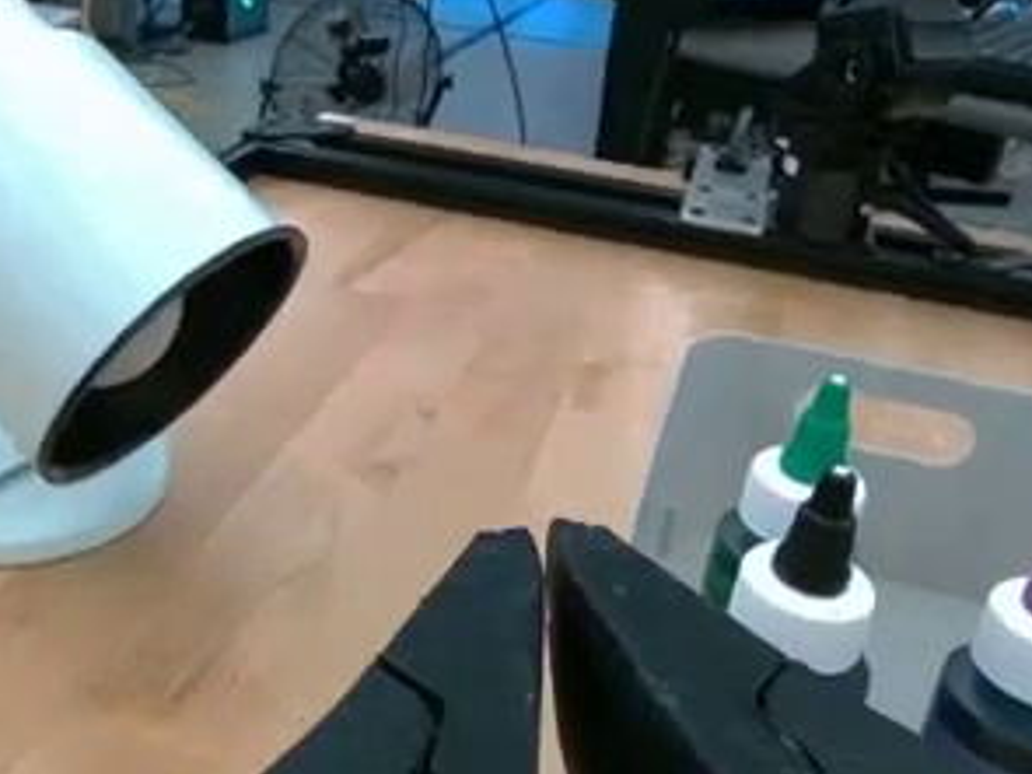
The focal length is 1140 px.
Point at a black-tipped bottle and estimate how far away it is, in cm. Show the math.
Location: (802, 604)
Edge pixels: (739, 573), (868, 584)
Size in pixels = √((868 - 739)² + (584 - 573)²) = 129 px
True size ≈ 2.7 cm
Depth = focal length × true size / size in pixels = 1140 × 2.7 / 129 = 23.9 cm
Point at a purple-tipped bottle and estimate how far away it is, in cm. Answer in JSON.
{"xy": [1026, 723], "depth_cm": 22.6}
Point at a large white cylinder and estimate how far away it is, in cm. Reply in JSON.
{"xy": [85, 257], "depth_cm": 31.5}
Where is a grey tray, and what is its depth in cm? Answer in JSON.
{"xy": [963, 520], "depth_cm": 39.0}
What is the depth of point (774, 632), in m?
0.233
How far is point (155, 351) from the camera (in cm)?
37.1
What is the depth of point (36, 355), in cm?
31.5
